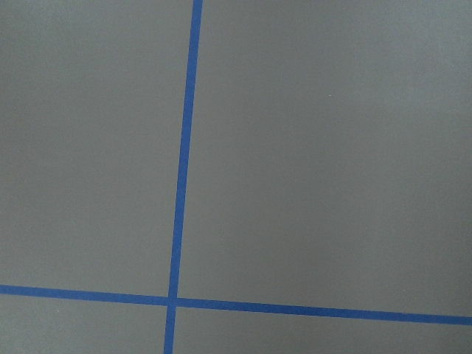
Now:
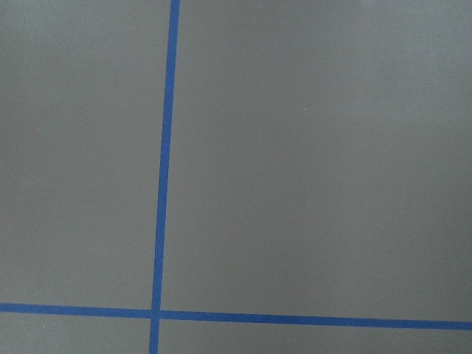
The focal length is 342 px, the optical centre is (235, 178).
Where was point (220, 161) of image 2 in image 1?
[242, 146]
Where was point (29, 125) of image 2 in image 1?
[47, 104]
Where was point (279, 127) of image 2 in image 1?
[304, 113]
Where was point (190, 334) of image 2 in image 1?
[207, 323]
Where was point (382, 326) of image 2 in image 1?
[403, 320]
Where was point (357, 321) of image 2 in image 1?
[378, 315]
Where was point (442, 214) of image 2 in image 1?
[468, 207]
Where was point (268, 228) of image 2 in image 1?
[289, 217]
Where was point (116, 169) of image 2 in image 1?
[136, 152]
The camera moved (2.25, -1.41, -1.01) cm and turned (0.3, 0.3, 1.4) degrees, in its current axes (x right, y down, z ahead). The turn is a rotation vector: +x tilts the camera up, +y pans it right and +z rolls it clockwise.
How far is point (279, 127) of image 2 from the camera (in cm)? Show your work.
Same point in image 1: (304, 113)
Lens distortion: small
Corrected for the turn = (304, 113) rotated by (-0.3, -0.3, -1.4) degrees = (300, 113)
Parallax in x = 300 − 279 = 21 px
Pixels from centre = 300 − 235 = 65 px
Depth = (focal length × move right − pixels from centre × move ahead) ÷ parallax = (342 × 2.25 − 65 × (-1.01)) ÷ 21 = (769.5 − (-65.65)) ÷ 21 = 835.15 ÷ 21 = 39.8 cm
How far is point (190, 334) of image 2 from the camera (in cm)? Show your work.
Same point in image 1: (207, 323)
Lens distortion: small
Corrected for the turn = (207, 323) rotated by (-0.3, -0.3, -1.4) degrees = (209, 326)
Parallax in x = 209 − 190 = 19 px
Pixels from centre = 209 − 235 = -26 px
Depth = (focal length × move right − pixels from centre × move ahead) ÷ parallax = (342 × 2.25 − (-26) × (-1.01)) ÷ 19 = (769.5 − 26.26) ÷ 19 = 743.24 ÷ 19 = 39.1 cm
